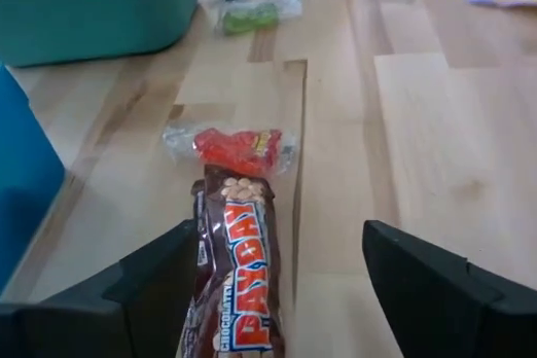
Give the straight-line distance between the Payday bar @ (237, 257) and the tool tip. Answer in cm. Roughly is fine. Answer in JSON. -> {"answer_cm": 2}
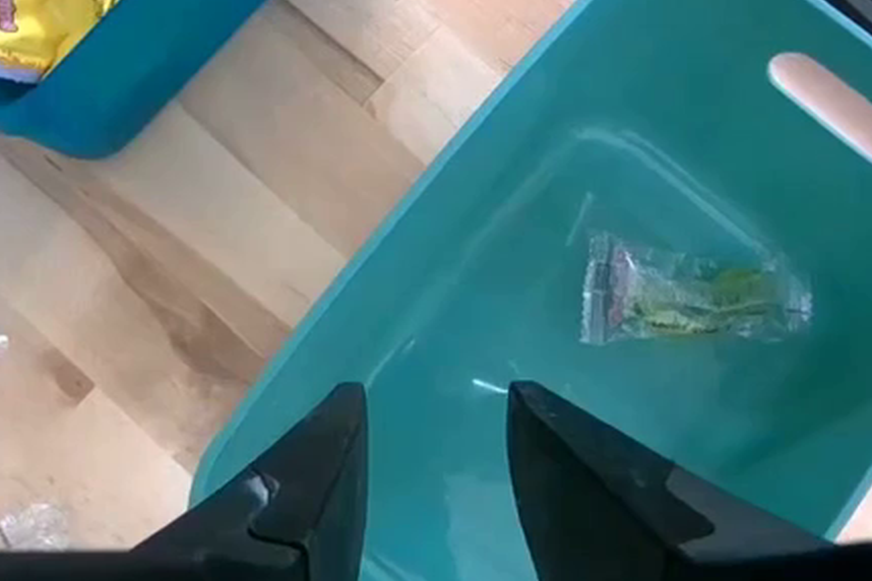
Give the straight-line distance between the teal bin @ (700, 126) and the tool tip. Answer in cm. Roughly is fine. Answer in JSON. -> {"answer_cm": 16}
